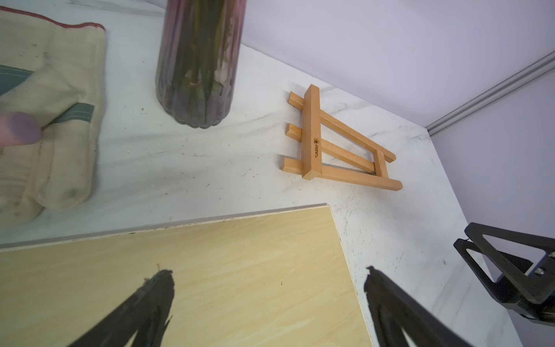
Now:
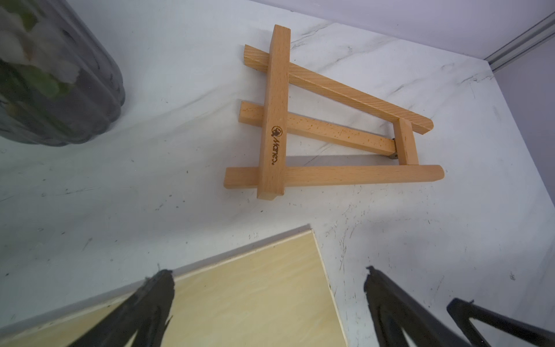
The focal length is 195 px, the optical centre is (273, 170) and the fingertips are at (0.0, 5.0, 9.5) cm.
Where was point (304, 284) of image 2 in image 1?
[326, 234]
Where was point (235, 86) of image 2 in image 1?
[283, 114]
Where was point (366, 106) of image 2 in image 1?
[358, 140]
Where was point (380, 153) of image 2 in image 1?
[365, 170]
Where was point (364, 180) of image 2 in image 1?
[358, 180]
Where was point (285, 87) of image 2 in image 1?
[318, 118]
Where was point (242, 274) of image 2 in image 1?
[292, 222]
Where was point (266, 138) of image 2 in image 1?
[311, 143]
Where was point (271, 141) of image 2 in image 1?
[314, 145]
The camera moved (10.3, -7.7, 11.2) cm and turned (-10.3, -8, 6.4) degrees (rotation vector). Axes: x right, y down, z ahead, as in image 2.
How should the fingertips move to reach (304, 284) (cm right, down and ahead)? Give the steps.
Same point in image 1: (326, 234)
Lens distortion: small
Corrected for the turn = (326, 234) rotated by (10.3, 8, -6.4) degrees = (359, 191)
Shift in y = 191 - 284 = -93 px
Pixels from centre = 191 - 170 = 21 px
Depth = (focal length × move down - pixels from centre × move ahead) / shift = (195 × (-7.7) - 21 × 11.2) / (-93) = (-1501.5 - 235.2) / (-93) = -1736.7 / (-93) = 18.7 cm
Right of the camera ≈ 3.0 cm
Down from the camera ≈ 10.2 cm
Offset = (right, down, depth) - fingertips = (3.0, 10.2, 18.7) - (0.0, 5.0, 9.5) = (3.0, 5.2, 9.2) cm
If I closed now, would that point be between the fingertips? no
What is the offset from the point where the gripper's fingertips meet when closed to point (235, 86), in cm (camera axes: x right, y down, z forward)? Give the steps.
Same point in image 1: (283, 114)
Lens distortion: small
Corrected for the turn = (283, 114) rotated by (10.3, 8, -6.4) degrees = (303, 70)
Shift in x = 303 - 235 = 68 px
Pixels from centre = 303 - 273 = 30 px
Depth = (focal length × move right - pixels from centre × move ahead) / shift = (195 × 10.3 - 30 × 11.2) / 68 = (2008.5 - 336) / 68 = 1672.5 / 68 = 24.6 cm
Right of the camera ≈ -4.8 cm
Down from the camera ≈ -10.0 cm
Offset = (right, down, depth) - fingertips = (-4.8, -10.0, 24.6) - (0.0, 5.0, 9.5) = (-4.8, -15.0, 15.1) cm
If I closed now, would that point be between the fingertips? no
